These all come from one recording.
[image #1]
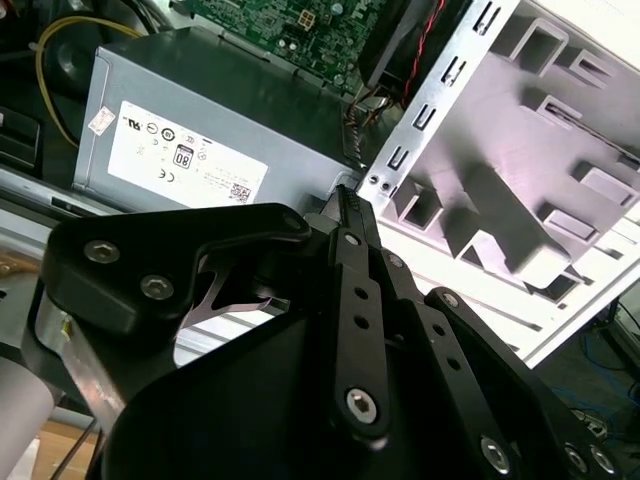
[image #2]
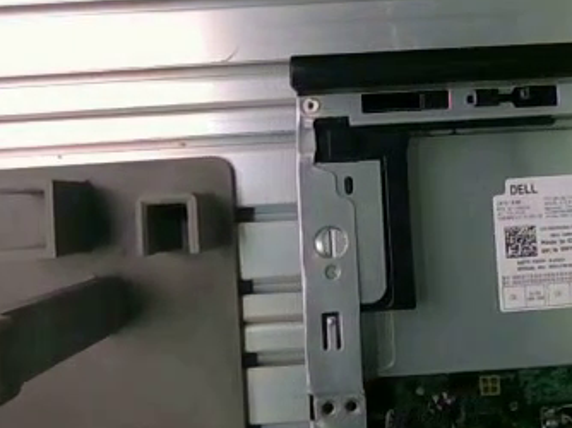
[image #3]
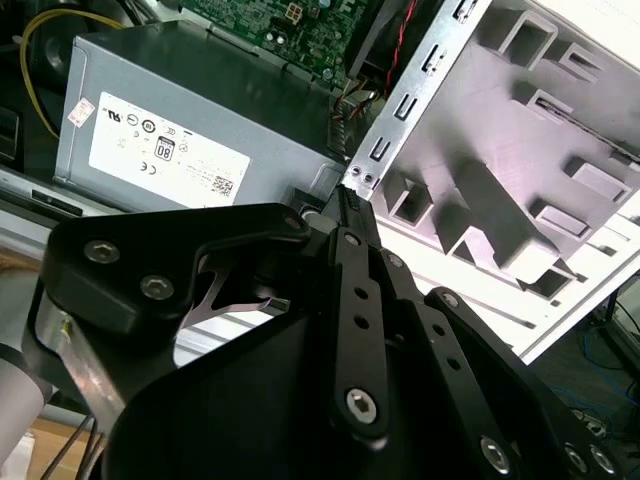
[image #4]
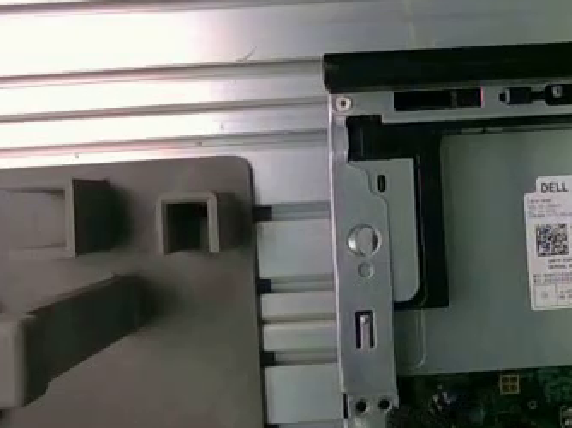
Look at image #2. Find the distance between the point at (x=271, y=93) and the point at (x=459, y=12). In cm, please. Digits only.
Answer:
11.4
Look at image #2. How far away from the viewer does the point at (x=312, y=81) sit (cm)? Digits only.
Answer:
20.2
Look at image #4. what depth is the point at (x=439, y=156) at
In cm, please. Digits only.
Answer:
20.1
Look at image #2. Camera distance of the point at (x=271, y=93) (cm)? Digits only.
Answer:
37.6
